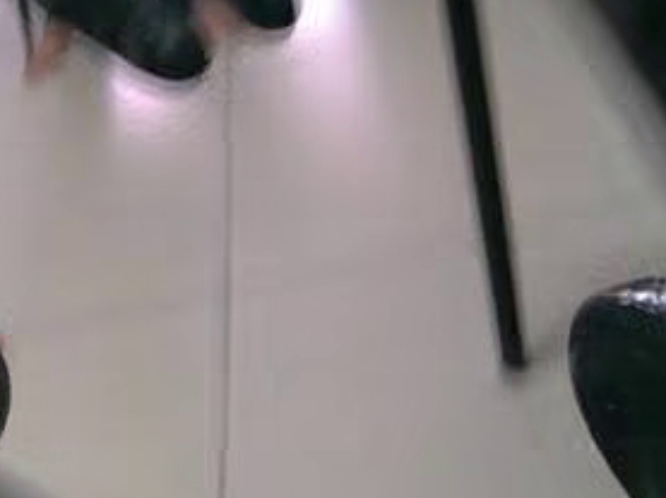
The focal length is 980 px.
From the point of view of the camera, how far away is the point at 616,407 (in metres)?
0.101

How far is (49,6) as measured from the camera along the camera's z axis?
0.215m

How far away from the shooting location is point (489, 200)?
0.895 m

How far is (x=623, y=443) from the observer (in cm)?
10.0

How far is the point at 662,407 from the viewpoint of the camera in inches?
3.64
